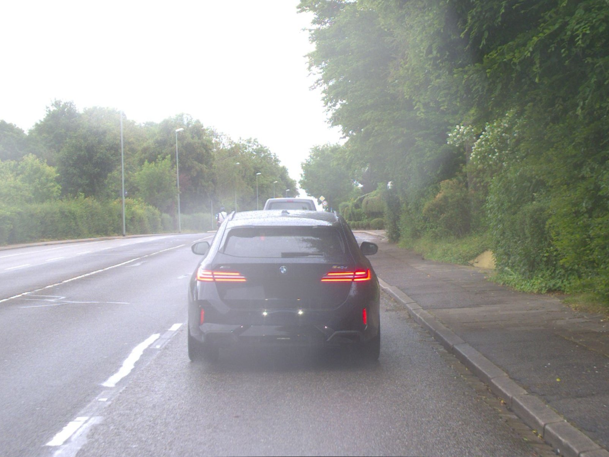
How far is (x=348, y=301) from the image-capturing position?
38.6 ft

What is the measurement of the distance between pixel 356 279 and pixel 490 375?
149 cm

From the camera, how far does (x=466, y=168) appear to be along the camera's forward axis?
37.2m

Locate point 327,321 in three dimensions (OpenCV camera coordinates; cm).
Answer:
(21, 82, 1161)

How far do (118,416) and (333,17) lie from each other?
34252 mm

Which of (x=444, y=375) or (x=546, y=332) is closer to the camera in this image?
(x=444, y=375)

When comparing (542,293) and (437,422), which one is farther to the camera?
(542,293)

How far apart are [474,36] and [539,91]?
4.94 feet

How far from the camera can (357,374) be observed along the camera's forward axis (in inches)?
463

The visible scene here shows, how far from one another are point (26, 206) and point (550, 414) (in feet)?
207

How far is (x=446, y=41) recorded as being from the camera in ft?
46.2

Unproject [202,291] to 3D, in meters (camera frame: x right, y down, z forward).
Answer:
(-0.91, 0.56, 11.68)

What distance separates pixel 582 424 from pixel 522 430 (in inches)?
22.7

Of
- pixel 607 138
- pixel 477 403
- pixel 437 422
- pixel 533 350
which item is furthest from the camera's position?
pixel 607 138

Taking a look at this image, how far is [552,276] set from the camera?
21084 mm

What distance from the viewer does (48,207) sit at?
79.1 meters

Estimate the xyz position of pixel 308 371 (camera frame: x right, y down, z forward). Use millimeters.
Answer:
(40, 1287, 11850)

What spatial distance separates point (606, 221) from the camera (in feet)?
49.3

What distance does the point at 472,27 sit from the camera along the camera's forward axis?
45.9 feet

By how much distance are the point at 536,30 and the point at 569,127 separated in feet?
5.41

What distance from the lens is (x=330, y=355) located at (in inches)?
462

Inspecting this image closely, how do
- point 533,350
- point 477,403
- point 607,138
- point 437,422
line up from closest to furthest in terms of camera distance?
point 437,422
point 477,403
point 533,350
point 607,138

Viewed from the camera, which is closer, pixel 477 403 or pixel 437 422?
pixel 437 422
